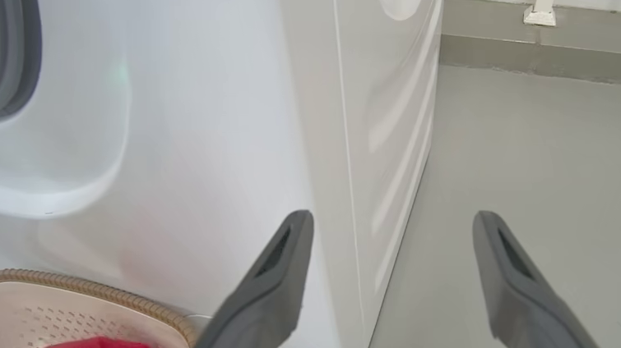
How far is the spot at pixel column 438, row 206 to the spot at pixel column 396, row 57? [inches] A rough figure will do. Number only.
14

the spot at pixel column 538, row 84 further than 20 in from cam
yes

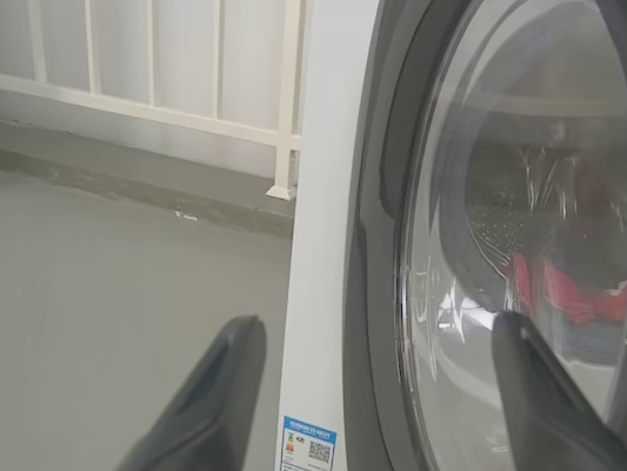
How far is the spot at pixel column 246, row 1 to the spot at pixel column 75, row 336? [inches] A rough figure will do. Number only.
36

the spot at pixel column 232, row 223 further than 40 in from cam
yes

